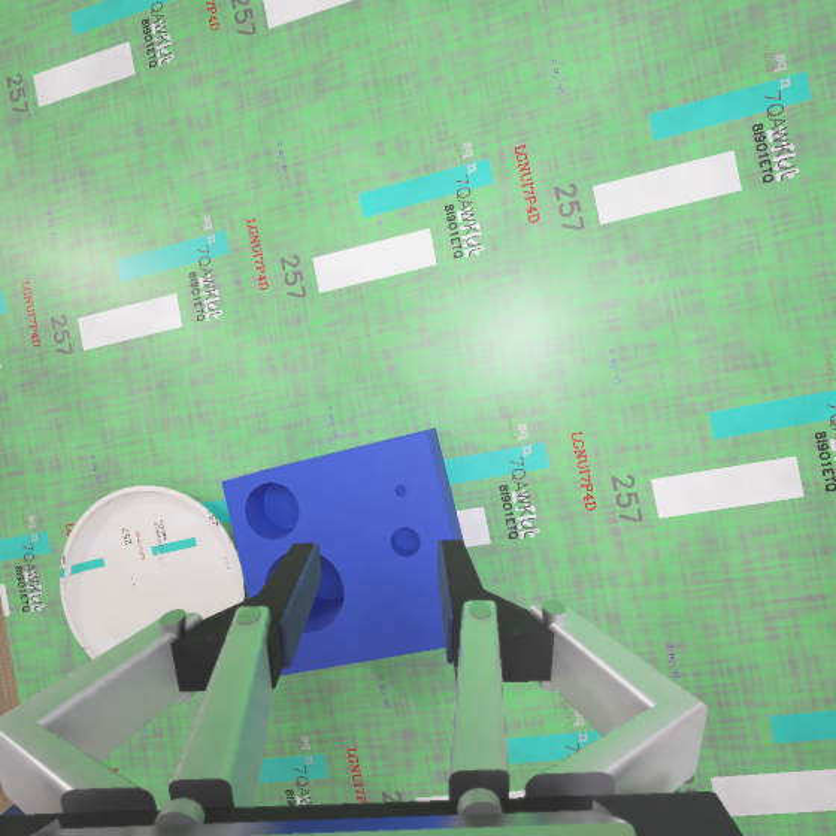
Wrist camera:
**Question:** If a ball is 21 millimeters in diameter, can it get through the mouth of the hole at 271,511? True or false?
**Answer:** true

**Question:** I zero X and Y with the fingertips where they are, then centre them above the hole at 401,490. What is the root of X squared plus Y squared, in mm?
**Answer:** 10

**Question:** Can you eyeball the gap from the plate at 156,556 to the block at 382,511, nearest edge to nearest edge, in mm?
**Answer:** 32

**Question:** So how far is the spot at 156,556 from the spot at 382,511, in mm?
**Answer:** 193

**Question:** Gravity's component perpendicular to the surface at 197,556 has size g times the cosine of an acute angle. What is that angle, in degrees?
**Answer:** 0

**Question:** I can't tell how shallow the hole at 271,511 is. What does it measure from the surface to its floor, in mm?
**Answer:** 20

